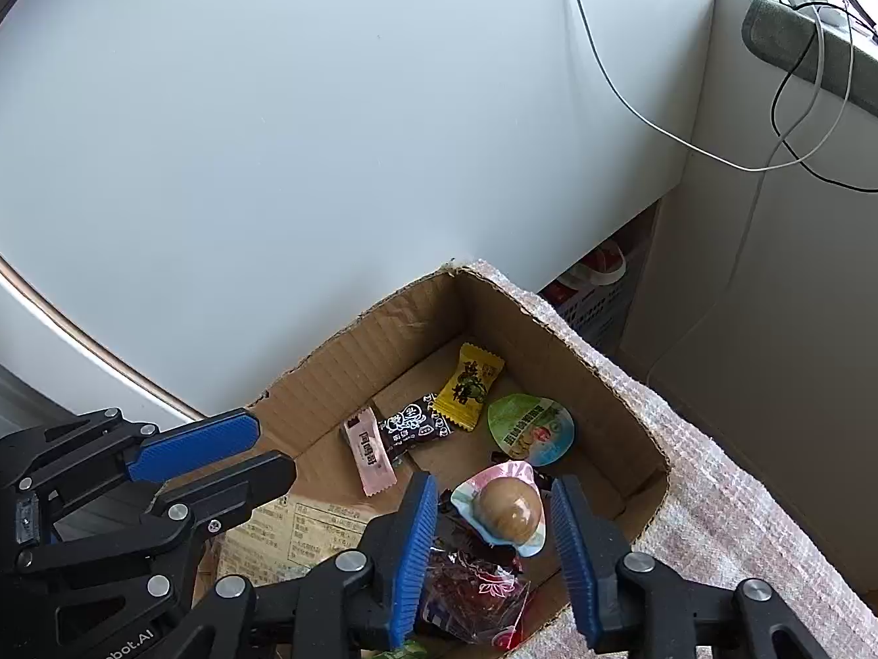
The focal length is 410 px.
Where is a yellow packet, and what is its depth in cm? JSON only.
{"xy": [463, 395], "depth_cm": 23.8}
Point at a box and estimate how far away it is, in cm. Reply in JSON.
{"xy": [397, 354], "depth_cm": 24.6}
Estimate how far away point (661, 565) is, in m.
0.075
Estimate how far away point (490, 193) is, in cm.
28.5
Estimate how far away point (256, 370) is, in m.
0.239
